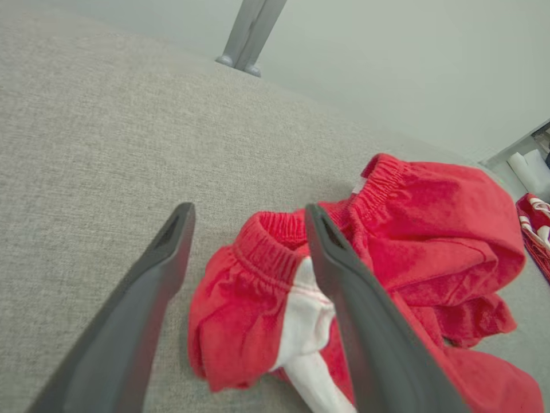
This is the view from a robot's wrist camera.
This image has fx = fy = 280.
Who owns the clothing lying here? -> The photo can't tell me that.
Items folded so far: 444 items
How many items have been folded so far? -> 444 items
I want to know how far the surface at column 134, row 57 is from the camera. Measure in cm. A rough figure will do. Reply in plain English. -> Looking through the camera, the surface at column 134, row 57 is about 24 centimetres away.
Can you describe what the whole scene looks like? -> A crumpled red piece of clothing with a white stripe lies on a grey fabric-like surface, with two dark gripper fingers in front of it. A pale wall and a grey metal upright are behind, and more red and white fabric shows at the right edge.
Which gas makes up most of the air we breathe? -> Nitrogen
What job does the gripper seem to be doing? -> It seems to be reaching to pick up or handle a piece of clothing.
